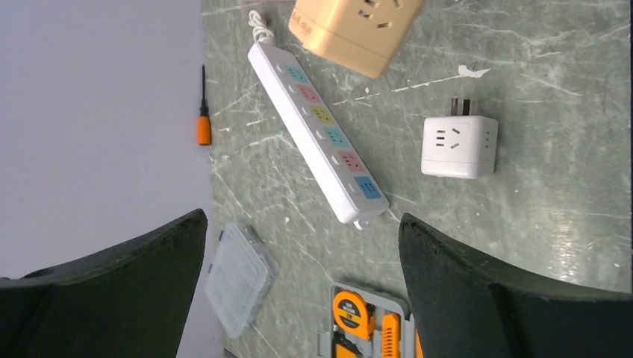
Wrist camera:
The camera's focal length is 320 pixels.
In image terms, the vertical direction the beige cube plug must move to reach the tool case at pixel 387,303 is down.
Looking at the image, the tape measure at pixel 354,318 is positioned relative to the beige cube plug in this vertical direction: down.
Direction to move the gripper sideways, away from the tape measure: left.
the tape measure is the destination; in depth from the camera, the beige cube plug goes farther
